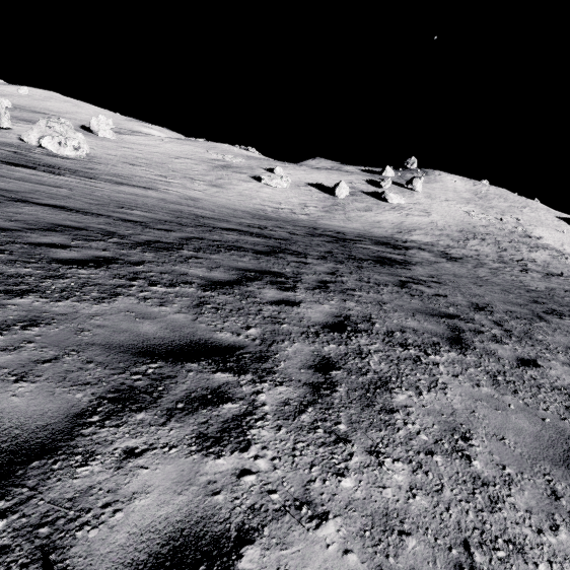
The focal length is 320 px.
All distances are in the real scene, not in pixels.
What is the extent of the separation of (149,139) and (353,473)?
56.2 m

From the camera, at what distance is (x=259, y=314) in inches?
183

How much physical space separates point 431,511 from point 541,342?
6384mm

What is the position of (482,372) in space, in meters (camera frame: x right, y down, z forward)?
(2.73, 1.21, 4.39)

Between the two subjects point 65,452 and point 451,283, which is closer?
point 65,452

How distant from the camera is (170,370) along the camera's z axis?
290 cm

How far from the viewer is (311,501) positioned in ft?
6.45

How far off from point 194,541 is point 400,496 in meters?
1.32

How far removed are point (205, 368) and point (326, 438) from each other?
1253 millimetres

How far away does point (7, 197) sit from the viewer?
9.17 metres

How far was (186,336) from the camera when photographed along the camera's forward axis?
357 centimetres

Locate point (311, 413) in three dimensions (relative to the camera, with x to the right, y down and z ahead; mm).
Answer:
(233, 1092, 2755)

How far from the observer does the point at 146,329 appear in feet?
11.6

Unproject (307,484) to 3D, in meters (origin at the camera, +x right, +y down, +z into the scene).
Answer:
(0.15, 1.28, 2.07)

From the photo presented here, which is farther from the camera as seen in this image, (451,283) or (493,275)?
(493,275)

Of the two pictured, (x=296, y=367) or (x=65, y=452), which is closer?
(x=65, y=452)

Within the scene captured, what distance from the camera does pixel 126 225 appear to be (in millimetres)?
9036

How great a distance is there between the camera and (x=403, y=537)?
6.12 feet

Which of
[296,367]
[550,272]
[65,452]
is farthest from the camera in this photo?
[550,272]

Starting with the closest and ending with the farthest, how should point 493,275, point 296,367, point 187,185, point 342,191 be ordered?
point 296,367 < point 493,275 < point 187,185 < point 342,191

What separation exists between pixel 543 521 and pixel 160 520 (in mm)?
2497

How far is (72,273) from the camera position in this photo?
462 cm

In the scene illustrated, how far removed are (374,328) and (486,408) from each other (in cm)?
198
